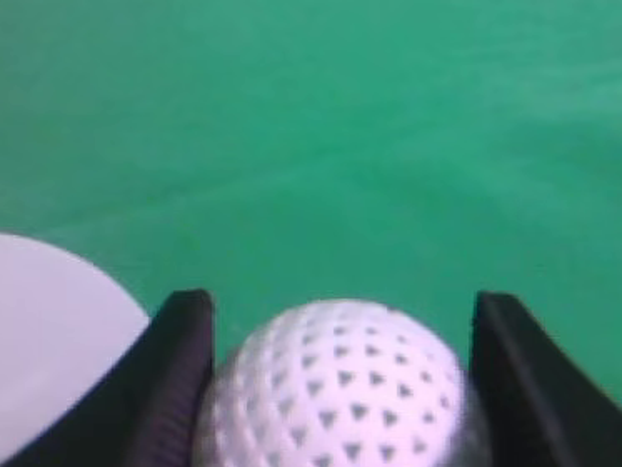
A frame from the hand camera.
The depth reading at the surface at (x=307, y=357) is 0.10m.
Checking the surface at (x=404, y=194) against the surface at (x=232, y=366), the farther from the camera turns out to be the surface at (x=404, y=194).
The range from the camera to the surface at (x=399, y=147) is 0.24m.
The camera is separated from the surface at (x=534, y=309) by 0.25m.
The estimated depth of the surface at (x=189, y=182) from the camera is 0.25m.
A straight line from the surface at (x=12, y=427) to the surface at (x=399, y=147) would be 0.15m long.
